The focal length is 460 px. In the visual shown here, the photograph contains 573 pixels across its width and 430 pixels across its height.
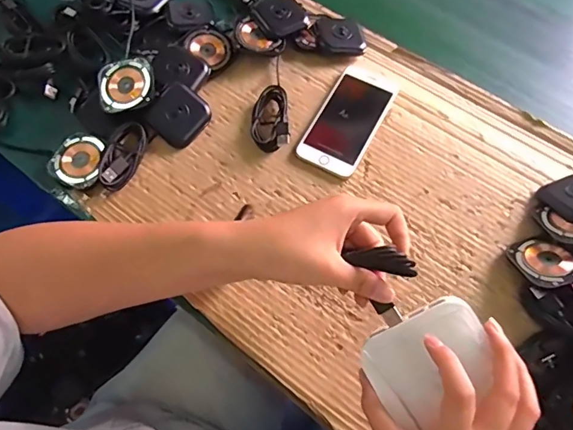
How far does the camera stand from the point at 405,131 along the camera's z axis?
0.499 m

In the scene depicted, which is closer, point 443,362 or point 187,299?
point 443,362

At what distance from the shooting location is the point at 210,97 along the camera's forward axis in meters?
0.513

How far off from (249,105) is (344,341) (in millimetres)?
274

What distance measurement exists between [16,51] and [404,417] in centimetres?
55.2

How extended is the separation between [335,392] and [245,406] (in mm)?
220

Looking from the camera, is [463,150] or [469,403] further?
[463,150]

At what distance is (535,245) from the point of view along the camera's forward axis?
43.3 cm

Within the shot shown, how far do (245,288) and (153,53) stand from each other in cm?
28.9

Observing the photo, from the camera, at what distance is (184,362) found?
1.756ft

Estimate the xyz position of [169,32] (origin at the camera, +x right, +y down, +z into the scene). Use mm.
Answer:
(-139, -216, 540)

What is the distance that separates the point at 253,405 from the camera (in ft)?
1.894

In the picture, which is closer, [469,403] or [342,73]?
[469,403]

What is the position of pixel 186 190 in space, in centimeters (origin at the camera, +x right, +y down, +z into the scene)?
(-10.3, -2.5, 47.2)

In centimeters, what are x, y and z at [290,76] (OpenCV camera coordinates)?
(0.5, -16.0, 52.4)

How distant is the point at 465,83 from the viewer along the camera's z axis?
537 millimetres

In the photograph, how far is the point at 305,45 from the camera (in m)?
0.533

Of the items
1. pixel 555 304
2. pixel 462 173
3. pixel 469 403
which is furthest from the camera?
pixel 462 173

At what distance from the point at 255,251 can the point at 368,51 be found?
0.338 meters

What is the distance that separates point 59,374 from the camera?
3.514ft

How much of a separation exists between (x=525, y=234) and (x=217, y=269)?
313mm

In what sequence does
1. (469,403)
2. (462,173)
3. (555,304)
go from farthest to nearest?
1. (462,173)
2. (555,304)
3. (469,403)

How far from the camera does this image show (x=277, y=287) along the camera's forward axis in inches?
17.07
